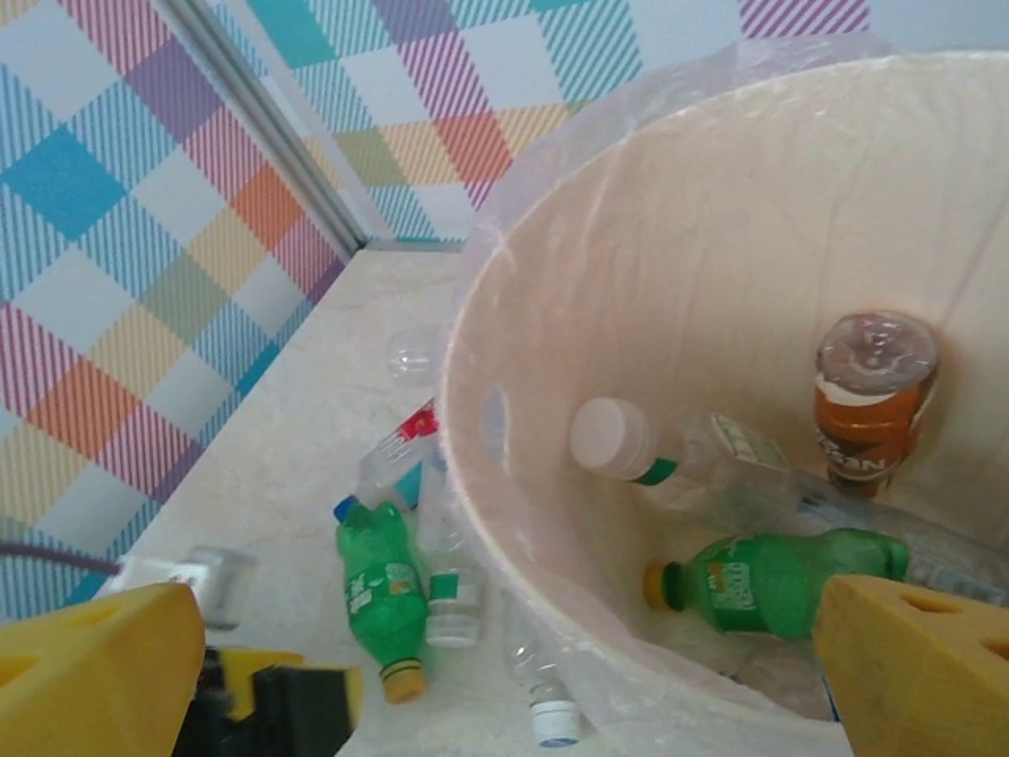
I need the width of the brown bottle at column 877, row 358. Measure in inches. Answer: That'd be about 2.1 inches.
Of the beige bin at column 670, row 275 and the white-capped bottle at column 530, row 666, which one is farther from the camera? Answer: Looks like the white-capped bottle.
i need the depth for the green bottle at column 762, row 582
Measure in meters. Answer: Roughly 0.355 meters.
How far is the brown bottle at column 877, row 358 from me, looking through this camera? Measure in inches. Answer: About 12.5 inches.
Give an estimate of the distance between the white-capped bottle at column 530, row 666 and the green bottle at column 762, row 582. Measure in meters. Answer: Around 0.162 meters.
